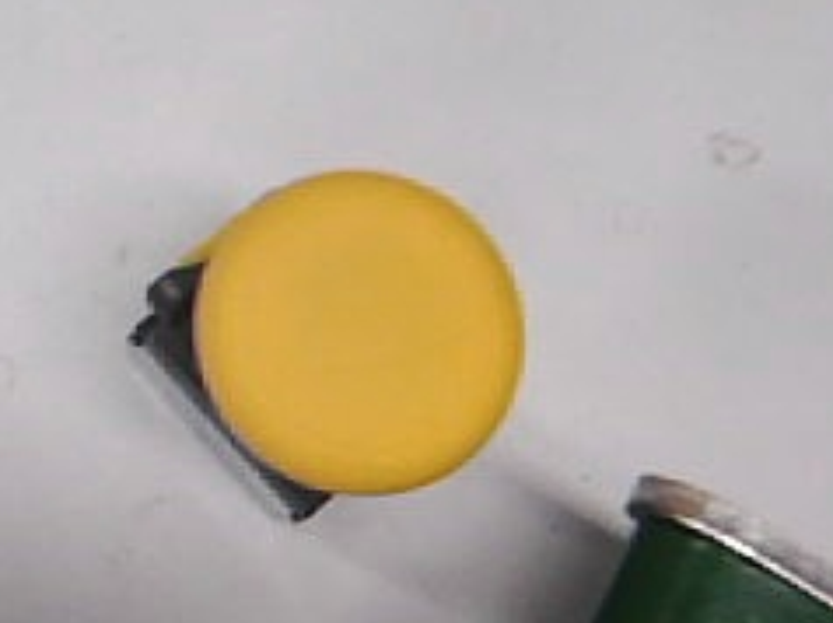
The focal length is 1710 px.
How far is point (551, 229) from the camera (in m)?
0.288
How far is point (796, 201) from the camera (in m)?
0.304
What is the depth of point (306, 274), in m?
0.199
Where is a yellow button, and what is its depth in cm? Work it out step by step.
Position in the image: (358, 323)
Endpoints: (194, 332), (519, 332)
Apparent size = 519 − 194 = 325 px
True size ≈ 3.8 cm
Depth = focal length × true size ÷ apparent size = 1710 × 3.8 ÷ 325 = 20.0 cm
